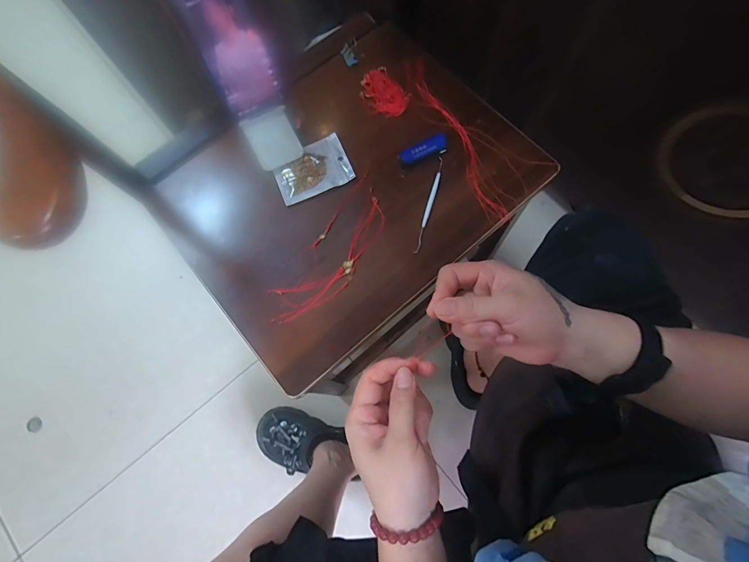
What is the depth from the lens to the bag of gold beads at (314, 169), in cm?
52.8
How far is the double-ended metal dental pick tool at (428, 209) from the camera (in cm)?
50.3
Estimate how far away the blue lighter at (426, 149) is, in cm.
52.2
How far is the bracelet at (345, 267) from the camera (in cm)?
48.8
